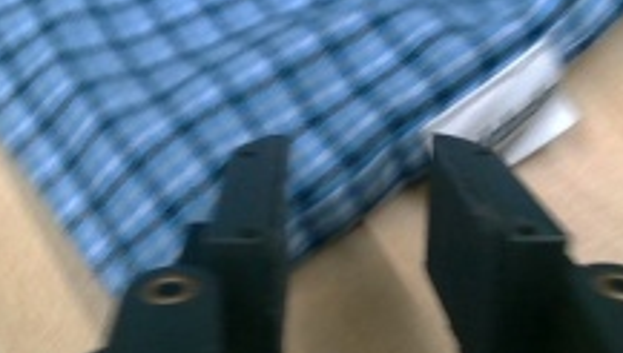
### Which object, pixel (182, 147) or pixel (222, 18), has more distance to the camera?
pixel (222, 18)

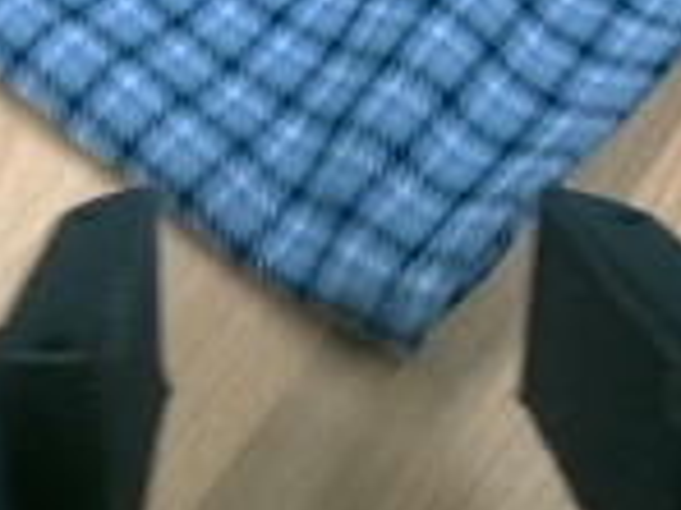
### Which object, pixel (637, 57) or pixel (655, 397), has more distance to the camera?
pixel (637, 57)

